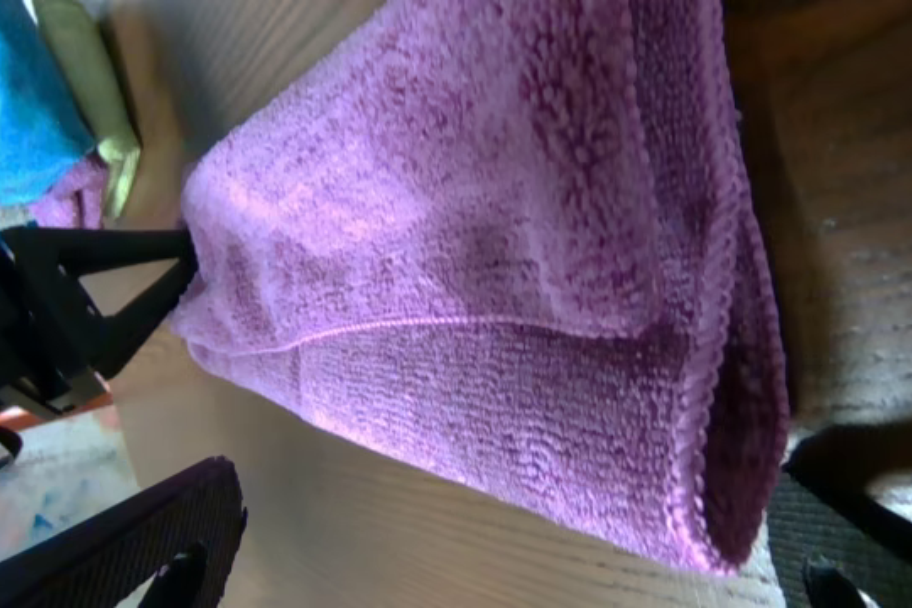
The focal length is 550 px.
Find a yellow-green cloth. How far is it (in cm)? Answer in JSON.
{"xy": [68, 26], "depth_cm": 34.3}
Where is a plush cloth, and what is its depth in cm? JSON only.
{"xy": [480, 287], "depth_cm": 10.6}
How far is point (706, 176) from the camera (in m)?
0.08
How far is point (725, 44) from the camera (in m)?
0.09
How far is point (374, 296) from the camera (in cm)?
14.2
